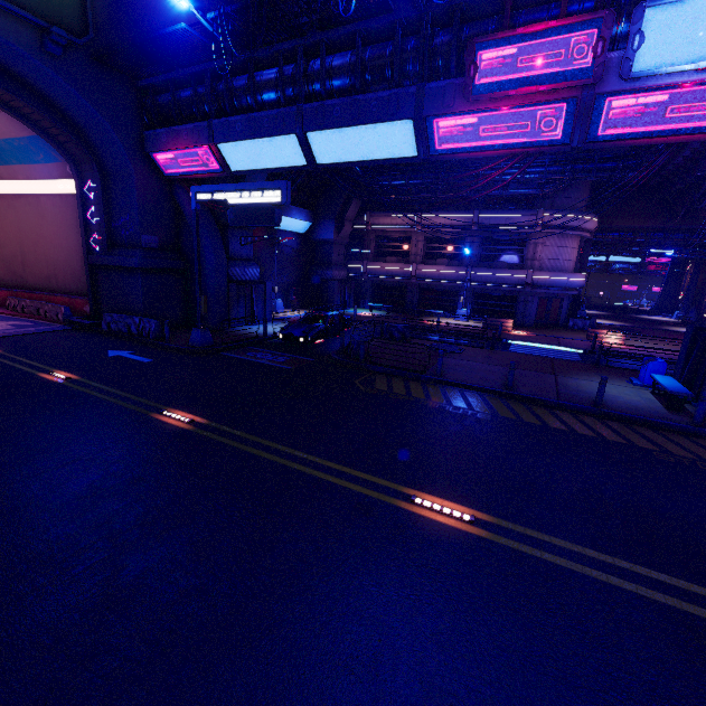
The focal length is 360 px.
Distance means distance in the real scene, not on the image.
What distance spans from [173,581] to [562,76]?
586 inches

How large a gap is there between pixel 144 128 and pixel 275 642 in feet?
76.0

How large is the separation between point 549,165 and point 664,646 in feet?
80.5

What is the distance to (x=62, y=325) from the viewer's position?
2138 centimetres

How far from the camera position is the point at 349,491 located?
7.23m

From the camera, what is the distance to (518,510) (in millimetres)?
6951

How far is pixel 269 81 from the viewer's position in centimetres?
1495

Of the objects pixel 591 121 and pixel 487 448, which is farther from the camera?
pixel 591 121

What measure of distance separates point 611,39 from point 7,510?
17961mm

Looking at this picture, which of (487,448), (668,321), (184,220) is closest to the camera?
(487,448)

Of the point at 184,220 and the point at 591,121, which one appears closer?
the point at 591,121

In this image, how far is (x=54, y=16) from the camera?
14442 millimetres

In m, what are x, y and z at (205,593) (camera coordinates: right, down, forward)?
(-2.01, 3.28, 4.86)

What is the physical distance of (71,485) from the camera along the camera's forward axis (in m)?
6.94

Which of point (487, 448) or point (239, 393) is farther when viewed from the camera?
point (239, 393)

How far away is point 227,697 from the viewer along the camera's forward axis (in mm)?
3718

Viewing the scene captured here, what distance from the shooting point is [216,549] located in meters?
5.60

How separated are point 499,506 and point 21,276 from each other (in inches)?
1301

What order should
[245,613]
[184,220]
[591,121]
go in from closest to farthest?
[245,613], [591,121], [184,220]

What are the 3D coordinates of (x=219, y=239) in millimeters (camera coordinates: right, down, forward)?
(-7819, -6627, 21079)

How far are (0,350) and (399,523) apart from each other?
61.2ft

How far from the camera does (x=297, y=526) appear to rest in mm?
6197

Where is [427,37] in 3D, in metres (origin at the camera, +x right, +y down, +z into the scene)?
(2.45, -10.29, 11.74)
